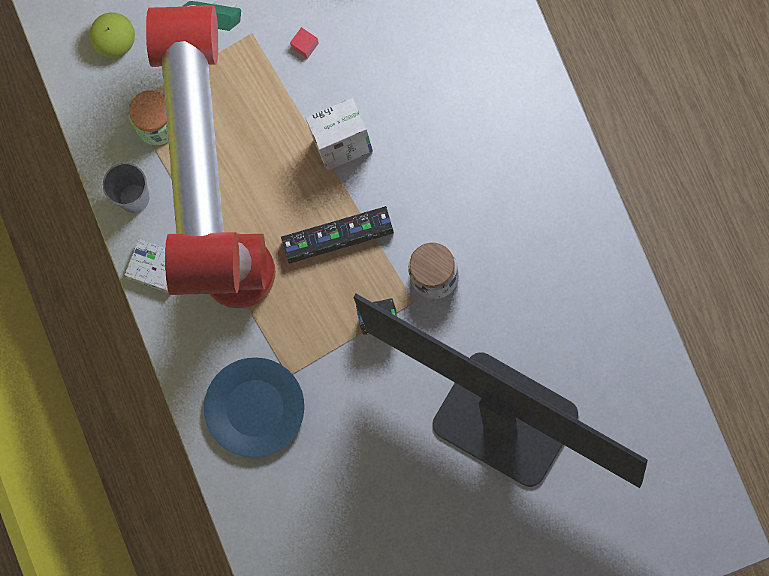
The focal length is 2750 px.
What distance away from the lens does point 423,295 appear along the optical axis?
16.077 feet

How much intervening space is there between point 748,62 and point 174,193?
5.738ft

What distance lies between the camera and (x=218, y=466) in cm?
487.7

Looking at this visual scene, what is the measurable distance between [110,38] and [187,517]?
1167 mm

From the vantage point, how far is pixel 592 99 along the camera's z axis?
18.965 feet

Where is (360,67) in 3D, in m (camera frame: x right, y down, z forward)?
(-0.043, -0.401, 4.998)

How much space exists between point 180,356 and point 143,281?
0.150 m

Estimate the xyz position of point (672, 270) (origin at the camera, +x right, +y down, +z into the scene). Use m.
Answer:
(0.596, -0.037, 5.702)

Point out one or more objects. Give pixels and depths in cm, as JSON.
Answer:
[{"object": "box", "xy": [337, 235], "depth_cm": 489.8}]

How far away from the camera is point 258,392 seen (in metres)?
4.891

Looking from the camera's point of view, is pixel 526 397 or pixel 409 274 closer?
pixel 526 397

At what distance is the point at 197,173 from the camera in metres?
4.443

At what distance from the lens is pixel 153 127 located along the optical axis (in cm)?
488.9

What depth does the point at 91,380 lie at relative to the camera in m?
5.736

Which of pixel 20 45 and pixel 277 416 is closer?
pixel 277 416

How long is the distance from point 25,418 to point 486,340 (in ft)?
2.744

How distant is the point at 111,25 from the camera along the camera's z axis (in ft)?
16.287

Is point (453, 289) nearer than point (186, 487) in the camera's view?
Yes
